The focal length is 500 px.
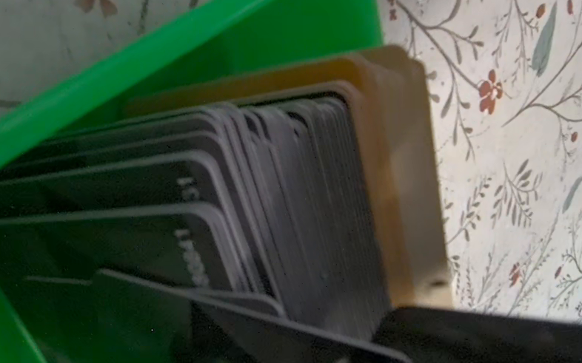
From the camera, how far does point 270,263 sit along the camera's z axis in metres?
0.086

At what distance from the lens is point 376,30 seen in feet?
0.351

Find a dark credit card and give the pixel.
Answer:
[245, 329]

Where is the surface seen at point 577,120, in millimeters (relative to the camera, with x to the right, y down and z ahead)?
(152, -32, 312)

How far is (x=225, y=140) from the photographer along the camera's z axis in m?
0.075

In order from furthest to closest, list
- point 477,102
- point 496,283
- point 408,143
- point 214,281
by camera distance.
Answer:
point 496,283, point 477,102, point 408,143, point 214,281

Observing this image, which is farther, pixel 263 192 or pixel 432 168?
pixel 432 168

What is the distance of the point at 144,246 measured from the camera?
0.080 m

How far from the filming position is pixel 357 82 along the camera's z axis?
0.313ft

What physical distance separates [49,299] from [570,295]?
35.0 centimetres

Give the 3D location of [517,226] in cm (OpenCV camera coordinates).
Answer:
(11.0, 2.0, 28.5)

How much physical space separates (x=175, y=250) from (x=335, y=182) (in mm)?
32

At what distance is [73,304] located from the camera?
0.091 meters

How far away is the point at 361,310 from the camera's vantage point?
0.109 metres

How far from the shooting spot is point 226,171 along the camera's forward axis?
76mm

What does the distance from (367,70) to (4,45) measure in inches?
2.78

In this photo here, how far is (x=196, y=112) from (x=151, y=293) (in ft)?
0.096

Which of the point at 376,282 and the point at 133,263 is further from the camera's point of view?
the point at 376,282
